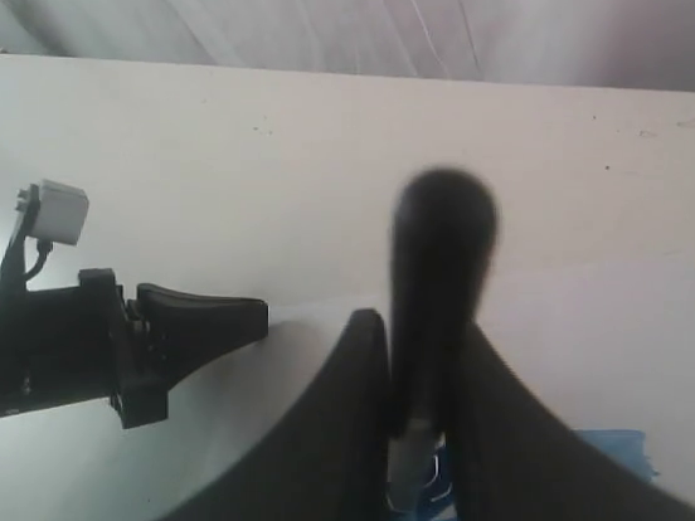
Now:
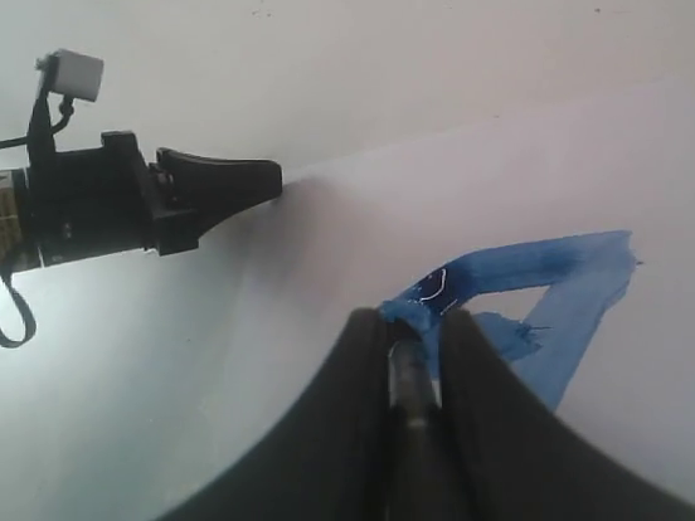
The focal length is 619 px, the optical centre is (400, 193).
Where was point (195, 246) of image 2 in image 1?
[164, 409]
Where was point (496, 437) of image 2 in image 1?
on the gripper
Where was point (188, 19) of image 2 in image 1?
[189, 126]
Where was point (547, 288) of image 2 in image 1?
hidden
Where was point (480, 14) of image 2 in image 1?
[485, 157]
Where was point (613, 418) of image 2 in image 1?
out of view
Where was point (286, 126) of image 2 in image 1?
[278, 256]
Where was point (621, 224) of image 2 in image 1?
[634, 421]
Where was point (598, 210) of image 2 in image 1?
[609, 401]
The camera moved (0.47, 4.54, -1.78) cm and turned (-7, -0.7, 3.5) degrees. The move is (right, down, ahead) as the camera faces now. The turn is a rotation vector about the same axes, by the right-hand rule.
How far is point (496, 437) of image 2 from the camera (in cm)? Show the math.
In image 1: it moves with the camera, so can't triangulate
Depth by eye ≈ 7.5 cm
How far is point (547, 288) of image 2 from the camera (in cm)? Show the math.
In image 1: hidden, so can't triangulate
Depth by eye ≈ 30.4 cm
